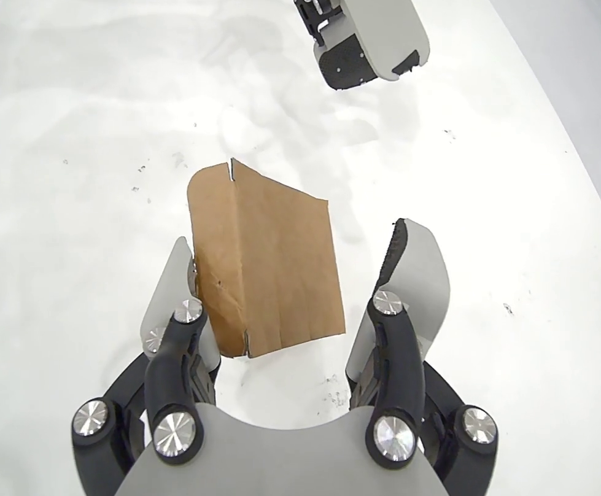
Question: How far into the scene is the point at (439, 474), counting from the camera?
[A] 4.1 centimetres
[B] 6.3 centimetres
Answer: B

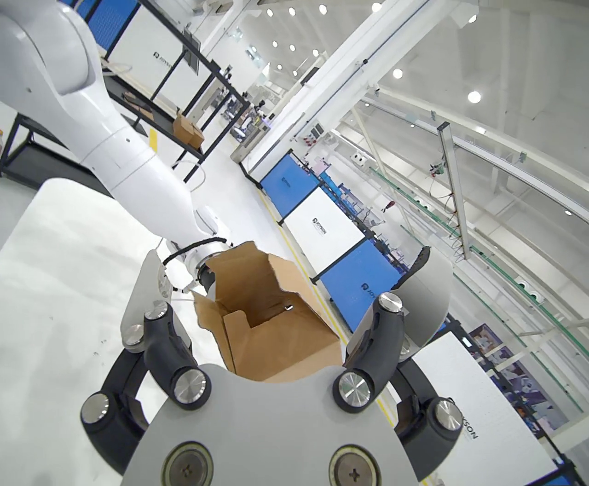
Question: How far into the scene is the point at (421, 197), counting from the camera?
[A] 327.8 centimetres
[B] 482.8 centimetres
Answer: B

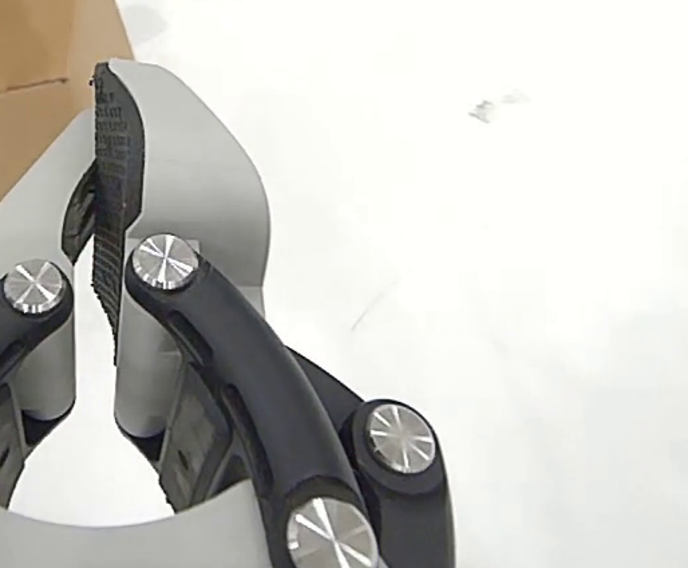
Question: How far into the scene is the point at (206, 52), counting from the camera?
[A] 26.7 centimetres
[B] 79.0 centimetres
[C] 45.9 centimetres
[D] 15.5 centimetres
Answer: A

